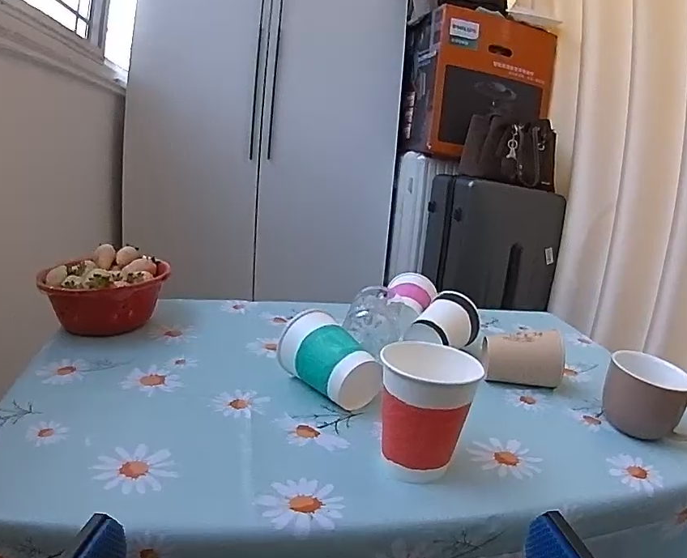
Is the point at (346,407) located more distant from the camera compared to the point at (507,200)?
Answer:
Nope
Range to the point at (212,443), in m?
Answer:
Roughly 0.38 m.
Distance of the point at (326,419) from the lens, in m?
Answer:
Roughly 0.44 m.
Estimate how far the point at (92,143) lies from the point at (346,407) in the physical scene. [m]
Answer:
About 1.40 m apart.
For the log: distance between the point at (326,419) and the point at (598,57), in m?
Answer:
Approximately 1.46 m.
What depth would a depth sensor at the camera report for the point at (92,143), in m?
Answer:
1.44 m.
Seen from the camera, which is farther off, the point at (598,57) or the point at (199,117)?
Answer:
The point at (199,117) is deeper.
